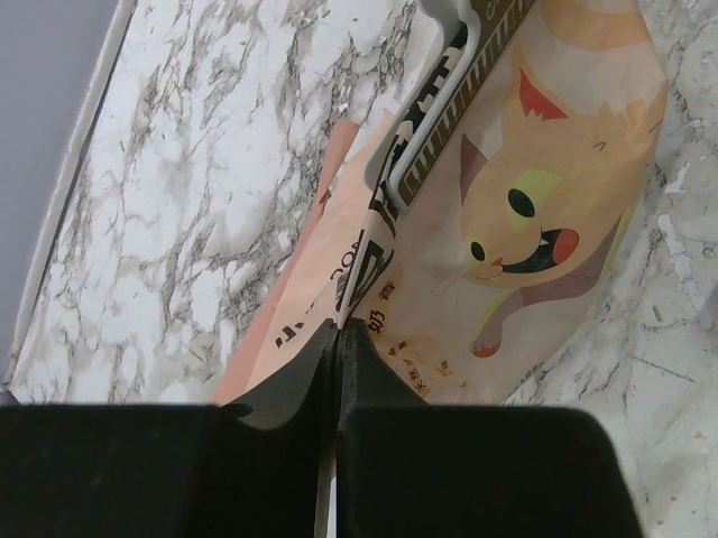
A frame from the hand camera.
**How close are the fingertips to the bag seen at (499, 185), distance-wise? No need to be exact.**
Distance is 0.08 m.

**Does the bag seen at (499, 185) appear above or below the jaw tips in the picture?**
In the picture, the bag seen at (499, 185) is above the jaw tips.

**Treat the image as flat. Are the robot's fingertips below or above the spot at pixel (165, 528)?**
In the image, the robot's fingertips are above the spot at pixel (165, 528).

